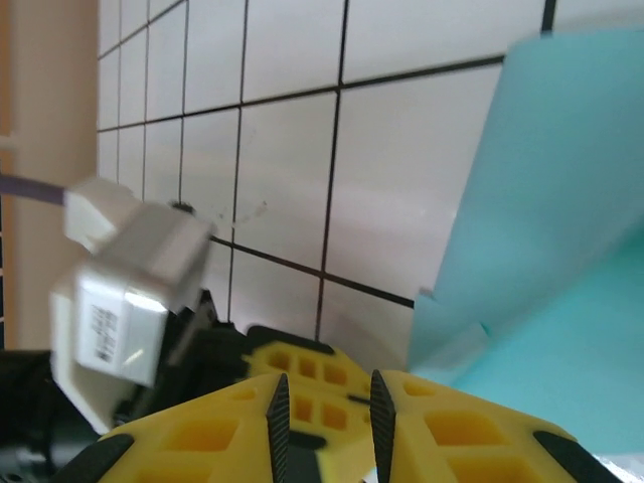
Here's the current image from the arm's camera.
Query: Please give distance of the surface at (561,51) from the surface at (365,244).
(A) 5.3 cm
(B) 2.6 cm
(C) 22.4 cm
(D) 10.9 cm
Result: D
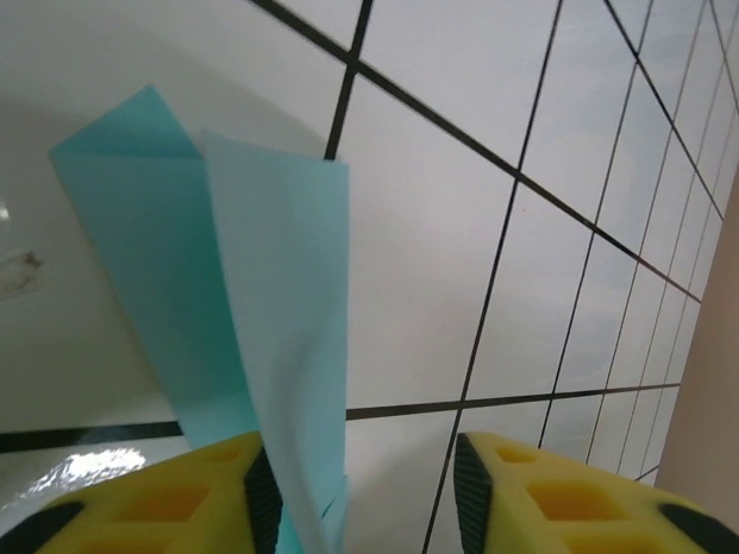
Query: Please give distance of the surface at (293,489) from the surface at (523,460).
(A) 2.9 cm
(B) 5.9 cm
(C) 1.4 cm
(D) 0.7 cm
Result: B
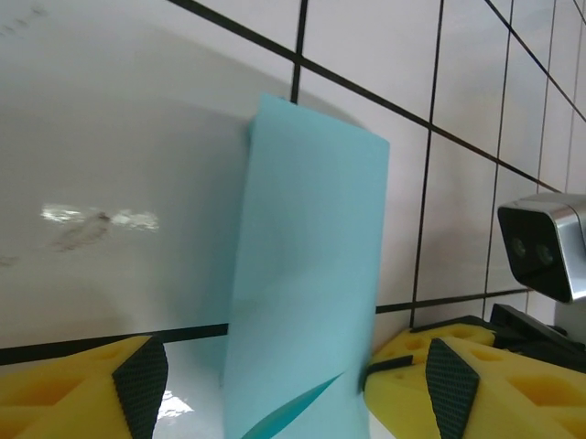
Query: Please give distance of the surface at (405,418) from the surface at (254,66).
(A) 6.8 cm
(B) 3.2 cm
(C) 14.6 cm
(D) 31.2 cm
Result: C
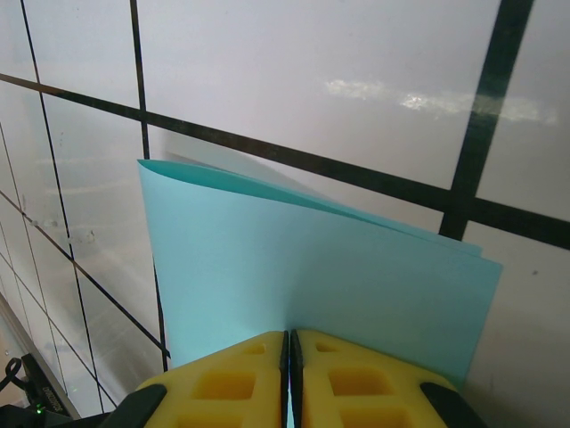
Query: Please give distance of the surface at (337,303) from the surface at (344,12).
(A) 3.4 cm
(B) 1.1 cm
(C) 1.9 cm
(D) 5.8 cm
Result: D
